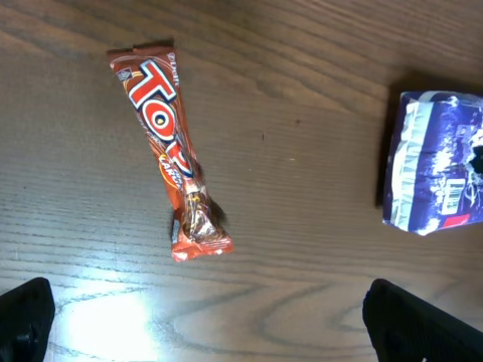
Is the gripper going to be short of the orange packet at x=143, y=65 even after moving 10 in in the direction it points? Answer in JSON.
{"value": false}

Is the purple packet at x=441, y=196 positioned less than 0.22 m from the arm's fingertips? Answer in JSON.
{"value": false}

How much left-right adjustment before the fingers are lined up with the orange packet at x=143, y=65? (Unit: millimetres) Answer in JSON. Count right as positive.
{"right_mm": -46}

